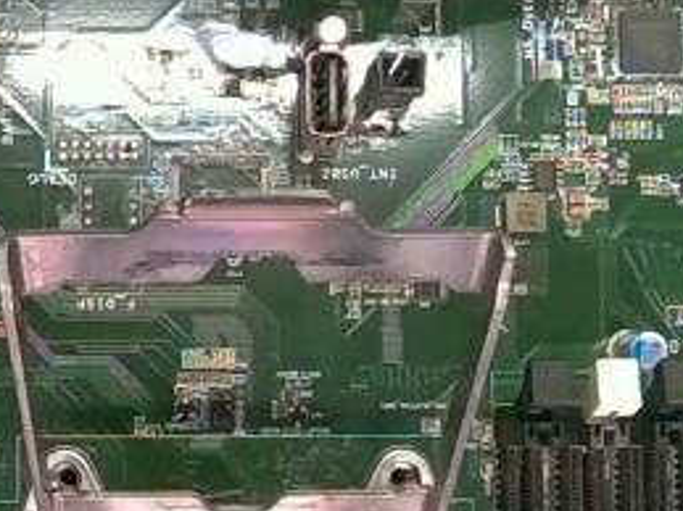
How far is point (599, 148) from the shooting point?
19.0 centimetres

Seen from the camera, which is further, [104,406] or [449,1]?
[449,1]

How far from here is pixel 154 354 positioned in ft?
0.565

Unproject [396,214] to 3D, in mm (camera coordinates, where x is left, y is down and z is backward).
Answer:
(-9, -7, -182)

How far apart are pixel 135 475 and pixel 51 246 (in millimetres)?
40

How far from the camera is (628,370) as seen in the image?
0.165m

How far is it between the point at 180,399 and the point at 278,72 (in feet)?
0.191

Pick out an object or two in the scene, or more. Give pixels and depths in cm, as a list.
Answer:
- green motherboard (668, 251): 18.8 cm
- load plate (259, 241): 17.7 cm

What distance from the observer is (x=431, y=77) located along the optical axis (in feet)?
0.615

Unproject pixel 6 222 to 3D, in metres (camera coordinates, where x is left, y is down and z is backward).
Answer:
(0.056, -0.006, -0.171)

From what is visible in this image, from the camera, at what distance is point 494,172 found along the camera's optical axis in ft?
0.611

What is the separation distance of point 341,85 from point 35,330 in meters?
0.064

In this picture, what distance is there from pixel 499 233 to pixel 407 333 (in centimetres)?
2.3

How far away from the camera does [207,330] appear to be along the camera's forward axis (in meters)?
0.174

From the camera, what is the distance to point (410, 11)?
18.8 centimetres

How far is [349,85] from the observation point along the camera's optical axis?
0.559 feet
